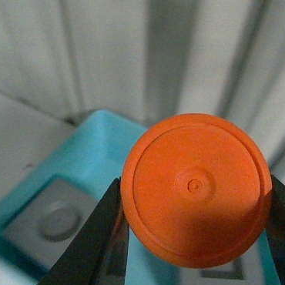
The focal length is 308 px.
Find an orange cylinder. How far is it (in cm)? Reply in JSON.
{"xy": [195, 172], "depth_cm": 9.0}
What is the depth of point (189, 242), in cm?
8.4
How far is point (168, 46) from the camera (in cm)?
38.6
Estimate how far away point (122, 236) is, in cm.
8.4
